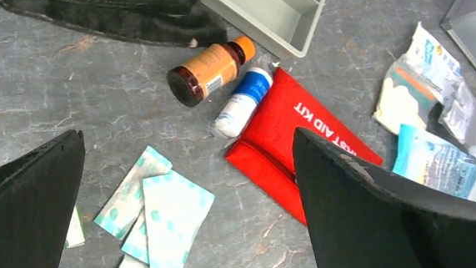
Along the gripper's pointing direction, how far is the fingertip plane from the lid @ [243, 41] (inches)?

8.4 in.

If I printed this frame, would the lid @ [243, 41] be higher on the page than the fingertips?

Yes.

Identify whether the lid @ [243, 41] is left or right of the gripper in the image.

Right.

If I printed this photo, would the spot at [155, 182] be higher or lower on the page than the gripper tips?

Lower.

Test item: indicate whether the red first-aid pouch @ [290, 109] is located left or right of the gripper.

Right.

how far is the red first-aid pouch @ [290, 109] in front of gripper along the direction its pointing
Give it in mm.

168 mm.

